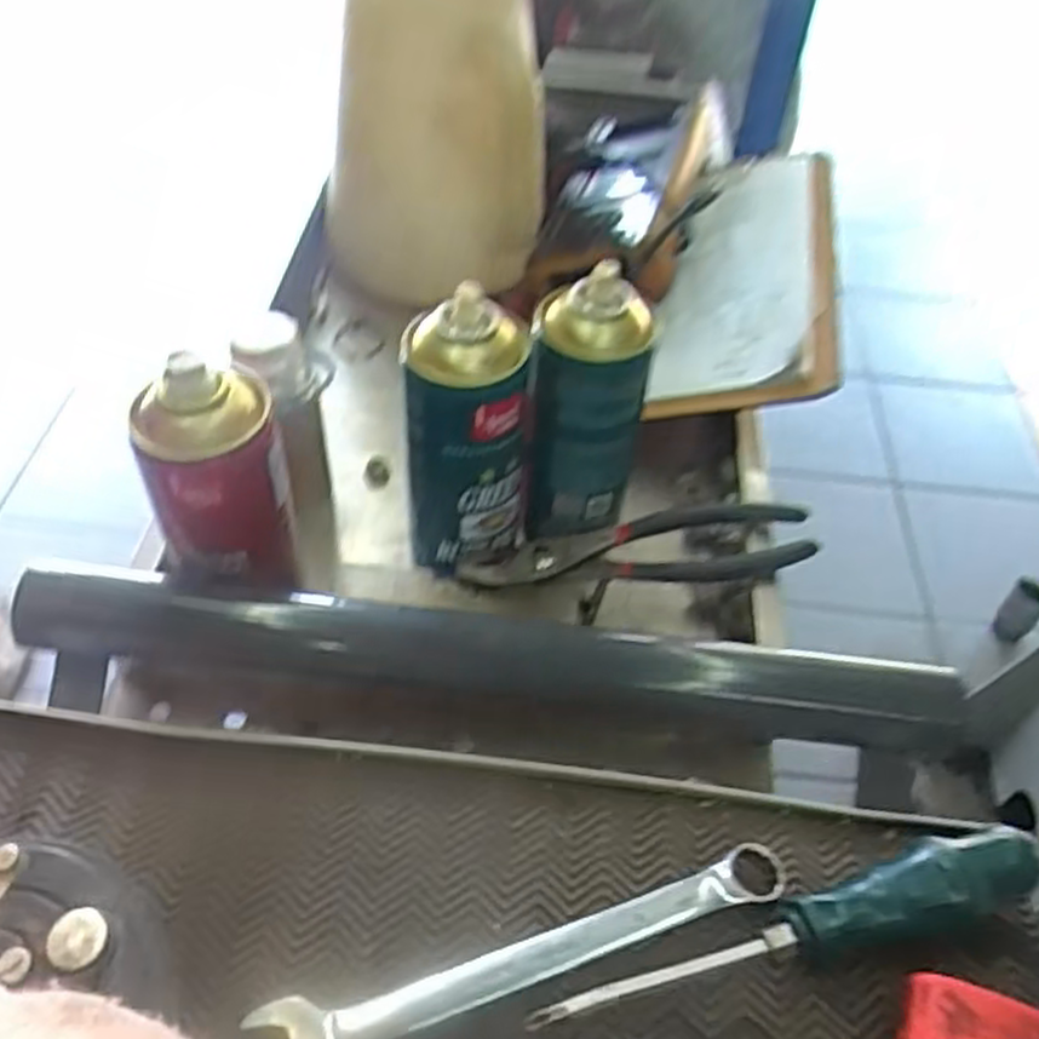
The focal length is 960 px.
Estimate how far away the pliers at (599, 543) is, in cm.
53.1
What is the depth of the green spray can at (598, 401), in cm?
52.1
